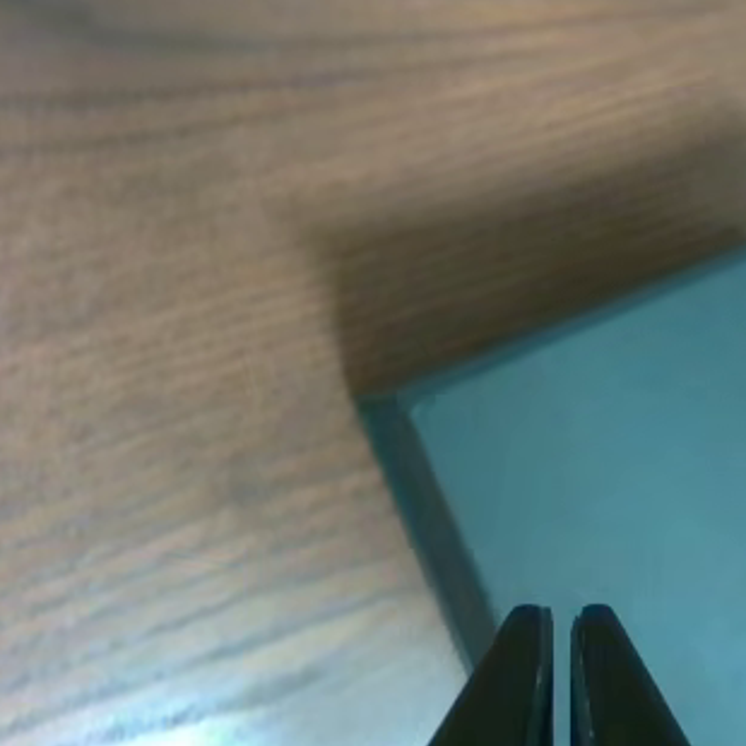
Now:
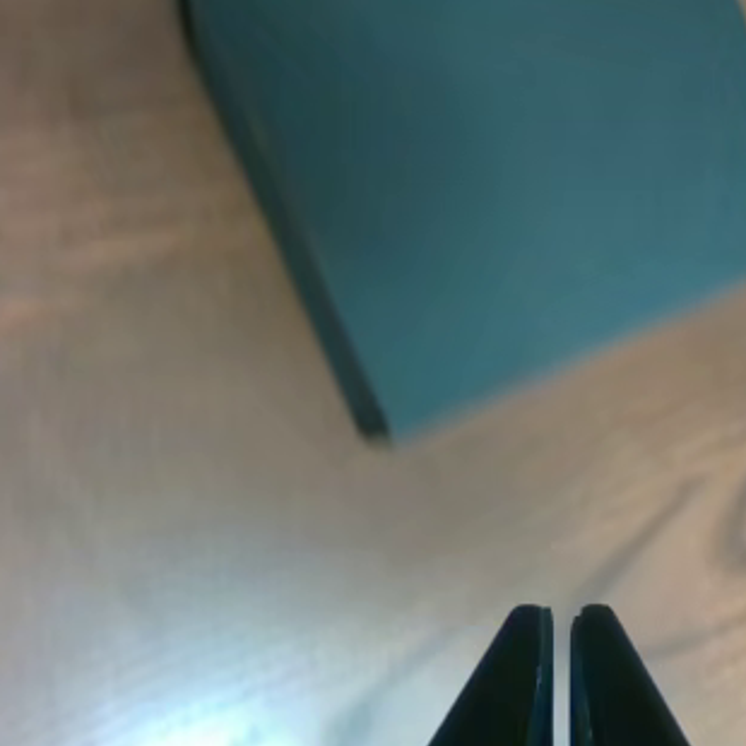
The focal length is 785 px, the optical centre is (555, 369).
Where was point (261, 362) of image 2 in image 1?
out of view
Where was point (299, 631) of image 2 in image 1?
out of view
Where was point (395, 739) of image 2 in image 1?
out of view
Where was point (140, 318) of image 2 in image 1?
[308, 733]
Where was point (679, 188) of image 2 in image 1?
out of view
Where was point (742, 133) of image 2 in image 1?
out of view
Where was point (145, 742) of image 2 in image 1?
out of view
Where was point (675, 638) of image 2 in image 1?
out of view
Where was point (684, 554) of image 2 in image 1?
out of view
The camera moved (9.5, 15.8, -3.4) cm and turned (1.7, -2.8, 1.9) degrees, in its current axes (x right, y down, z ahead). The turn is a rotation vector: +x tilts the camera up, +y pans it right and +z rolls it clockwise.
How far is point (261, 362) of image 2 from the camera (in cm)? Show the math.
Match in image 1: out of view, so can't triangulate
Depth ≈ 32.1 cm
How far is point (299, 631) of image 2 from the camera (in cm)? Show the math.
Match in image 1: out of view, so can't triangulate
Depth ≈ 31.6 cm
